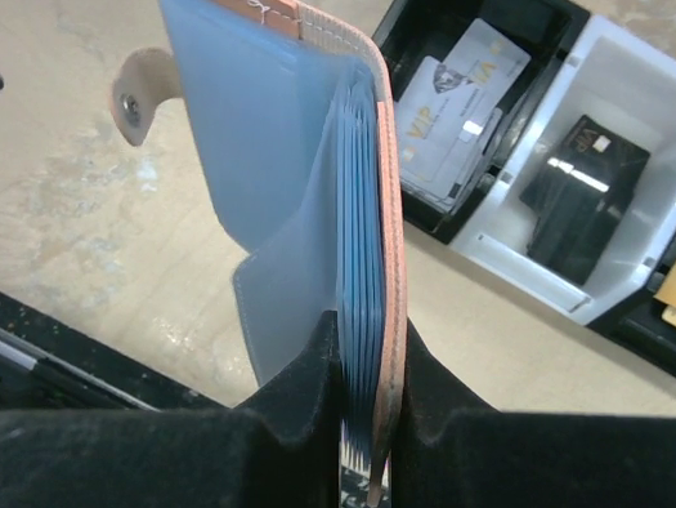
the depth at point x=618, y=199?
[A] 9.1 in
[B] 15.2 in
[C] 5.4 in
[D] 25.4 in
[B] 15.2 in
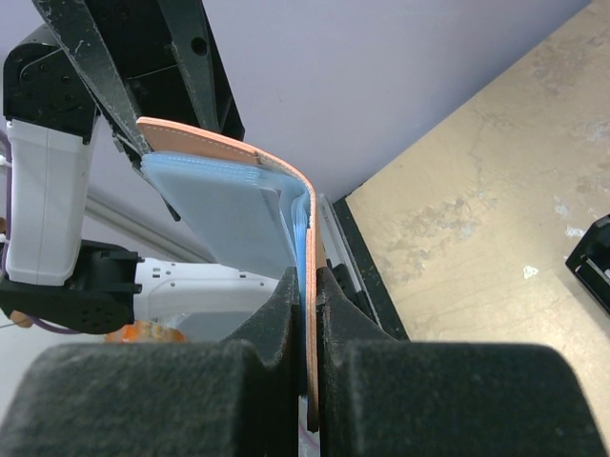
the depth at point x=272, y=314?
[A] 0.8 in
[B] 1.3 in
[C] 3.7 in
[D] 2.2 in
[C] 3.7 in
